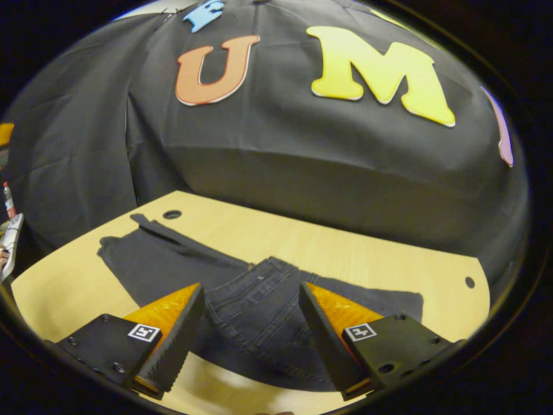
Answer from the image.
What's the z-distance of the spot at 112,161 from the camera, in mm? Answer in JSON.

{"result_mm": 551}

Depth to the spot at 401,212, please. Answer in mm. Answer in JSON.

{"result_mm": 416}

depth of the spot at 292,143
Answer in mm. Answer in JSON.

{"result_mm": 399}

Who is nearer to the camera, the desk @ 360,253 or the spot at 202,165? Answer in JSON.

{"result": "desk @ 360,253"}

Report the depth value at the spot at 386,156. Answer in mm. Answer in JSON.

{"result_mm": 349}

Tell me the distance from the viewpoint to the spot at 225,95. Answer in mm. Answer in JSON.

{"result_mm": 394}

